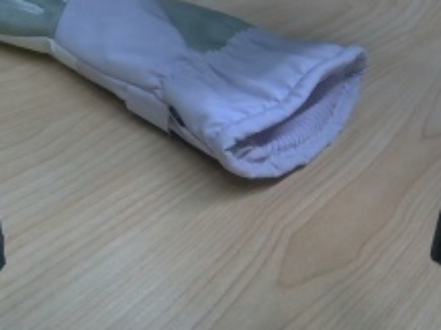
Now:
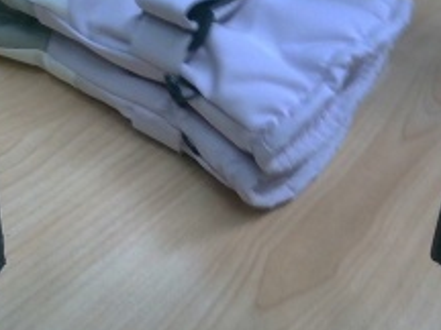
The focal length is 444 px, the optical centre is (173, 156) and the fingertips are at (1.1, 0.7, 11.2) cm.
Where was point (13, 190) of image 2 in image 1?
[36, 171]
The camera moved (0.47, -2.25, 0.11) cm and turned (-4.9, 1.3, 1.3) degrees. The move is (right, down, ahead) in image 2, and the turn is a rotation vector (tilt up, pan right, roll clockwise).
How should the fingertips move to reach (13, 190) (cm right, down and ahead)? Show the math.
Same point in image 1: (36, 171)
Lens distortion: small
With the camera's turn undone = (36, 171) rotated by (4.9, -1.3, -1.3) degrees = (25, 136)
Shift in y = 136 - 190 = -54 px
Pixels from centre = 136 - 156 = -20 px
Depth = (focal length * move down - pixels from centre * move ahead) / shift = (444 * (-2.25) - (-20) * 0.11) / (-54) = (-999 - (-2.2)) / (-54) = -996.8 / (-54) = 18.5 cm
Right of the camera = (x - centre x) * depth / focal length = (13 - 173) * 18.5 / 444 = -6.7 cm
Down from the camera = (y - centre y) * depth / focal length = (190 - 156) * 18.5 / 444 = 1.4 cm
Offset = (right, down, depth) - fingertips = (-6.7, 1.4, 18.5) - (1.1, 0.7, 11.2) = (-7.8, 0.7, 7.3) cm
Would the fingertips close on that exact spot? no
